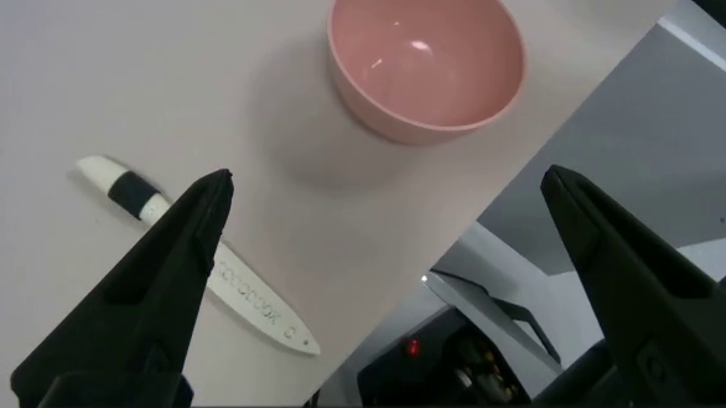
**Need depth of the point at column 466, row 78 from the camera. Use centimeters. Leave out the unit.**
33.8

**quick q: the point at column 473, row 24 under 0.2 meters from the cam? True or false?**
false

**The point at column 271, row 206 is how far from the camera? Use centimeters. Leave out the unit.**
29.8

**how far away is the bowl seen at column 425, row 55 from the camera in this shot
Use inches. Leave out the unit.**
13.8

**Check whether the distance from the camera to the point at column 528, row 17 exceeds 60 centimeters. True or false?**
false

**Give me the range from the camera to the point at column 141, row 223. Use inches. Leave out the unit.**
10.9

